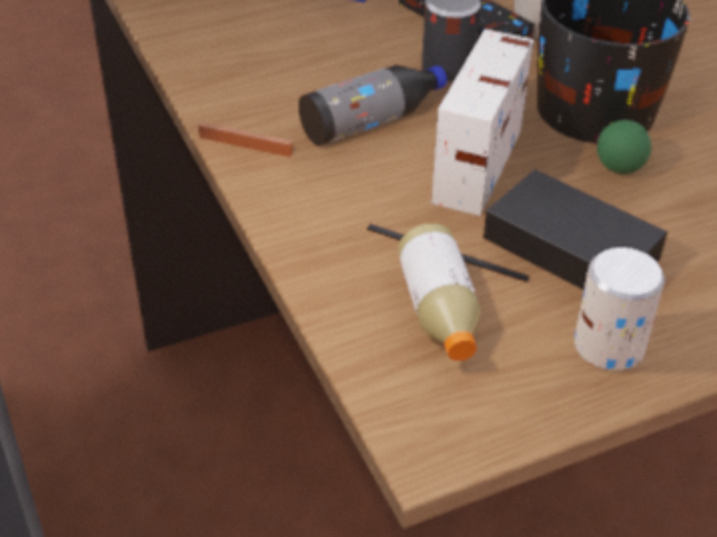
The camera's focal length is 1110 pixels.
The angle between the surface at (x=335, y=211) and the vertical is 90 degrees.
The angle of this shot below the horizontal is 43 degrees.
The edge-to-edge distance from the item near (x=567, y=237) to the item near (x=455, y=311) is 5.9 centimeters.
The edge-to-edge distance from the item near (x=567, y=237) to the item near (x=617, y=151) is 8.9 centimeters.
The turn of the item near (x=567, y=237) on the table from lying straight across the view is 39 degrees.
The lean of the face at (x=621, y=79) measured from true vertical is 4 degrees.
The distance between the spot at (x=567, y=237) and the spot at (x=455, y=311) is 18.8 centimeters.
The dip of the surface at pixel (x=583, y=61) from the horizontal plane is 87 degrees.
